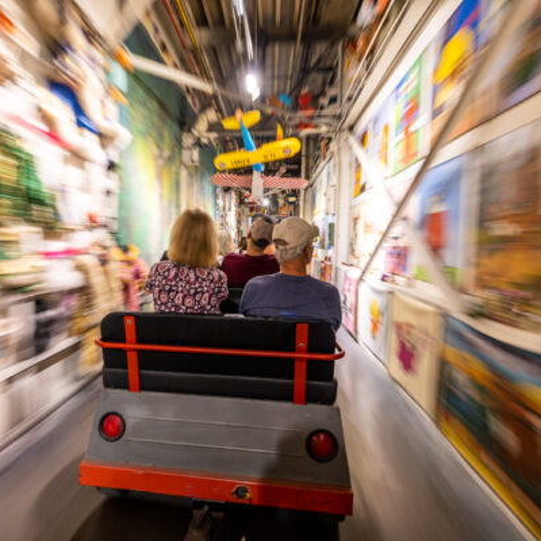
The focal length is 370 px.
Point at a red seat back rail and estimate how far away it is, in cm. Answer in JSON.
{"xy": [223, 352], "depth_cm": 173.4}
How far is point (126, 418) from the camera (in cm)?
187.0
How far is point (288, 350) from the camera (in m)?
1.727
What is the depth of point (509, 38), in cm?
191.1
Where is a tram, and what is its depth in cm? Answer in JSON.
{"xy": [219, 413], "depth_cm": 181.2}
